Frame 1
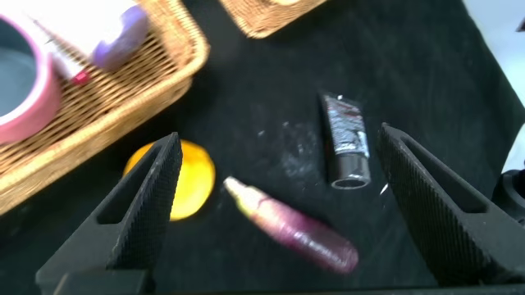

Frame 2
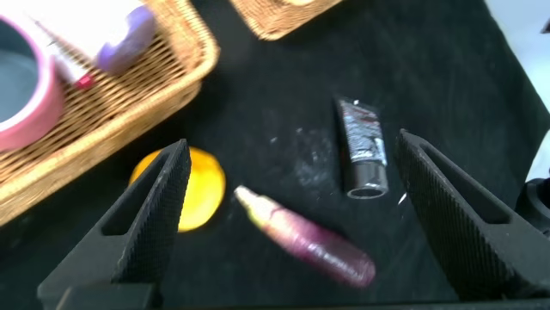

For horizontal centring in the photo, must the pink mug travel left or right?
Right
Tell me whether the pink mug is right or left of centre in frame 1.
Left
